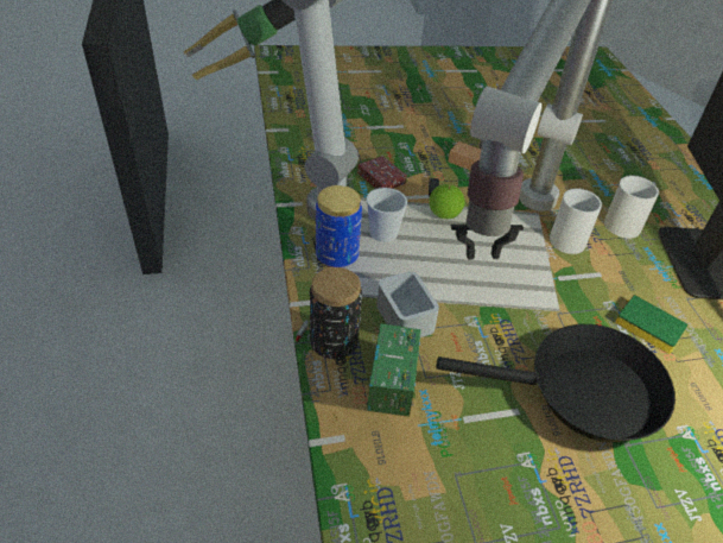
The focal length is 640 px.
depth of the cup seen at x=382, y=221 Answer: 1.27 m
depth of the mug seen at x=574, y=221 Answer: 1.27 m
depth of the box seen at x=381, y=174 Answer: 1.45 m
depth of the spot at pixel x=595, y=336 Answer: 1.13 m
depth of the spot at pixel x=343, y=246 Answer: 1.22 m
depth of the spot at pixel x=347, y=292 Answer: 1.01 m
